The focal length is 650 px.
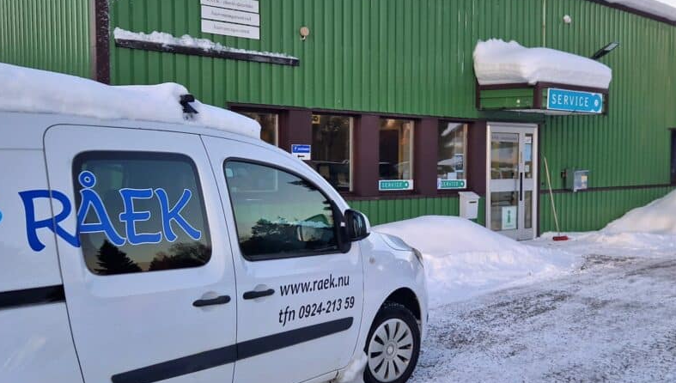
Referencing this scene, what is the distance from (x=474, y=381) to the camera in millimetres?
5013

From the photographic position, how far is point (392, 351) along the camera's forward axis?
4807 millimetres

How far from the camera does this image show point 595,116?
15108mm

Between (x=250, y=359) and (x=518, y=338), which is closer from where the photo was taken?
(x=250, y=359)

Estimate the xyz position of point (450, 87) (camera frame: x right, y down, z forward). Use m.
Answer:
(2.09, -1.94, 12.12)

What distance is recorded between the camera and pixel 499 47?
12.6 metres

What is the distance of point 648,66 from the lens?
1649 centimetres

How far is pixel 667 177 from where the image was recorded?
1753cm

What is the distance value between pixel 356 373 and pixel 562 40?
11737 millimetres

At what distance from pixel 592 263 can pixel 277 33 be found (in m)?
6.27

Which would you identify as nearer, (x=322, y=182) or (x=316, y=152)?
(x=322, y=182)

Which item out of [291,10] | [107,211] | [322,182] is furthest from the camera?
[291,10]

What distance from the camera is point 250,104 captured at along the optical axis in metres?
9.53

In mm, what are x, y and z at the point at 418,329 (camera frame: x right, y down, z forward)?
(619, 1060, 5057)

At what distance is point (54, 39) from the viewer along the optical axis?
355 inches

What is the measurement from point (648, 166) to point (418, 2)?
8711 millimetres

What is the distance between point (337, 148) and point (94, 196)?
791 centimetres

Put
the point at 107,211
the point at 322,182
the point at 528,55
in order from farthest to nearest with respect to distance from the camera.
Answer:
the point at 528,55
the point at 322,182
the point at 107,211

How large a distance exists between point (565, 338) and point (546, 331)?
0.88 ft

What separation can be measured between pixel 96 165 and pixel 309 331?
66.8 inches

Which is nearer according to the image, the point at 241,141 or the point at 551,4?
the point at 241,141

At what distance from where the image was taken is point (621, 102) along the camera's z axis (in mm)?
15782

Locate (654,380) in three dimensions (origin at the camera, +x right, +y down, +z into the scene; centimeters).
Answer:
(240, 144, 509)
